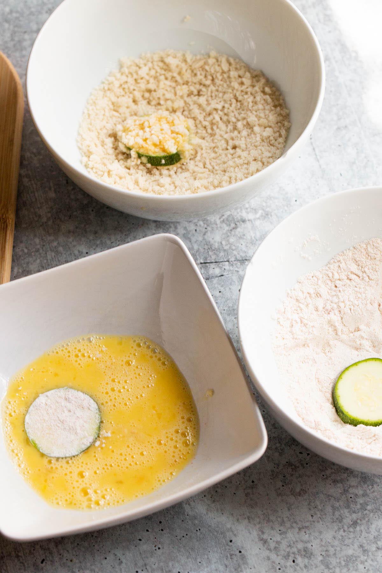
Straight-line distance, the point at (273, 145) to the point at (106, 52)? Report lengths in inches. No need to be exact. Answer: 6
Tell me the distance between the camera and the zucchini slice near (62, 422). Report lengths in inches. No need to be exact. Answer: 21
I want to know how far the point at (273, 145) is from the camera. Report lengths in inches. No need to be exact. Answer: 24
